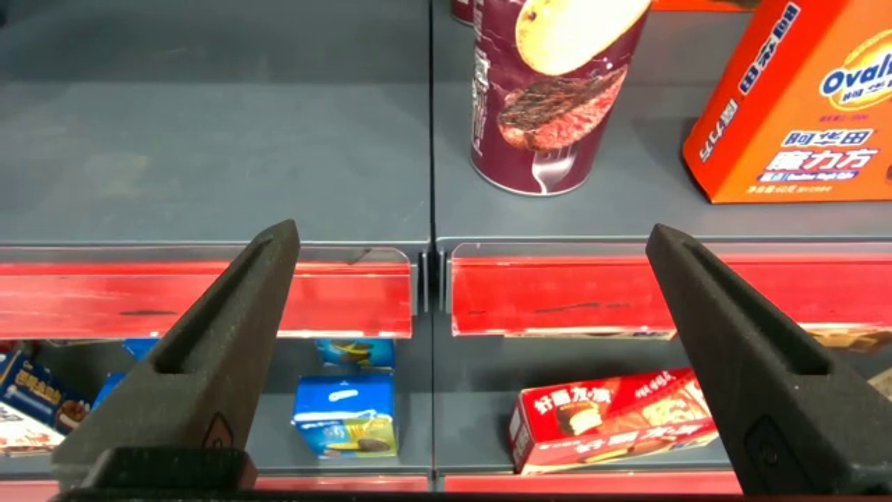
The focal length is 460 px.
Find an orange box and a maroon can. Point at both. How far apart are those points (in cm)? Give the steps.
Orange box: pixel (788, 144), depth: about 20.1 cm
Maroon can: pixel (555, 43), depth: about 17.4 cm
Gap across the image: about 11.6 cm
Depth gap = 20.1 - 17.4 = 2.7 cm
Total distance = sqrt(gap across the image^2 + depth gap^2) = sqrt(11.6^2 + 2.7^2) = 11.9 cm
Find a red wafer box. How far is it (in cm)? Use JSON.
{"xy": [623, 417], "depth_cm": 46.1}
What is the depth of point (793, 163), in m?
0.210
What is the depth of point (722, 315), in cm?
9.1
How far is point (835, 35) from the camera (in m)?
0.164
